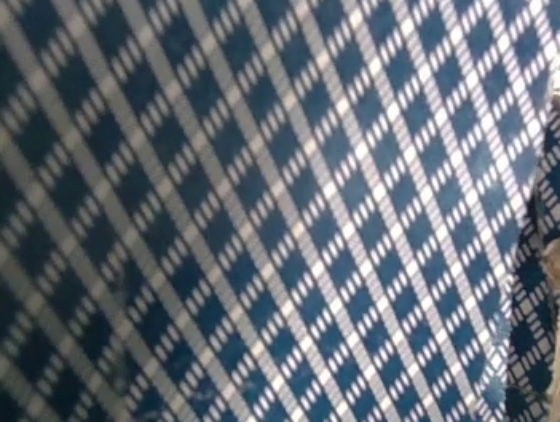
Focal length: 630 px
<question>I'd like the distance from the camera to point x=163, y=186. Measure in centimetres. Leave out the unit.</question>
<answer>4.7</answer>
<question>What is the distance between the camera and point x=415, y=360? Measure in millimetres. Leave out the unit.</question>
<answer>56</answer>
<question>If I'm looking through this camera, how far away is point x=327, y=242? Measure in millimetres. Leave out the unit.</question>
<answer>51</answer>
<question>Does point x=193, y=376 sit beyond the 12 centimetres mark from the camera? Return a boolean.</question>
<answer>False</answer>
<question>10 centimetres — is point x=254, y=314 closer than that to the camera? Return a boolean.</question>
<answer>True</answer>
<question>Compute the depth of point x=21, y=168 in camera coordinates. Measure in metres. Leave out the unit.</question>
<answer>0.043</answer>
